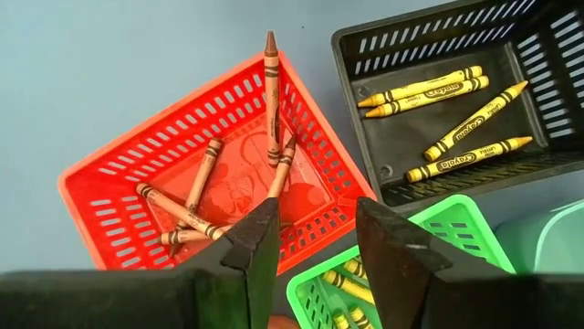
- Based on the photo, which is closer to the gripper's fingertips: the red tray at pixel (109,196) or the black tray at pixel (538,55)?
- the red tray
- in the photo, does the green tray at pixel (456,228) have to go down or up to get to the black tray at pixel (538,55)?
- up
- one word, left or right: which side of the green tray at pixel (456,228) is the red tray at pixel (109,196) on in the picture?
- left
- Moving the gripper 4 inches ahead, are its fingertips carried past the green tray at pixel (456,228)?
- yep
